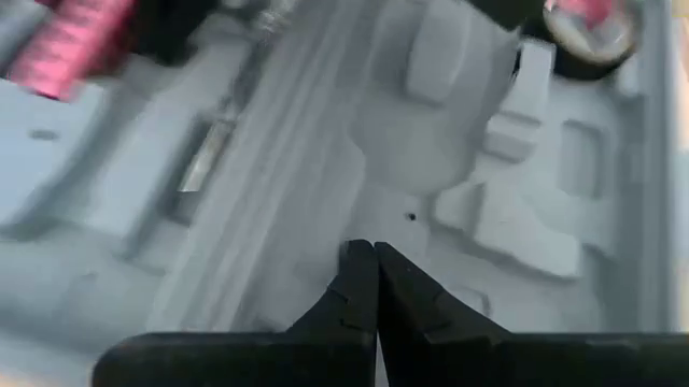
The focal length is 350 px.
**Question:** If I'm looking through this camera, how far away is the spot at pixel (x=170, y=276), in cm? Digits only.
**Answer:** 10.3

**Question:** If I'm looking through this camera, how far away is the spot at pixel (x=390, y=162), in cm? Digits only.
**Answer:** 13.3

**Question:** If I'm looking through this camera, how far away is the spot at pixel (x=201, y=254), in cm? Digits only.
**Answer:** 10.6

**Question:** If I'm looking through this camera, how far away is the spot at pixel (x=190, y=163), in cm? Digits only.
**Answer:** 11.7

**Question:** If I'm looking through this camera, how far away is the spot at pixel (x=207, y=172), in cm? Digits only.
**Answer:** 11.7

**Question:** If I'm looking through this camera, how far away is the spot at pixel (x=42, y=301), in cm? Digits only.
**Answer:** 10.0

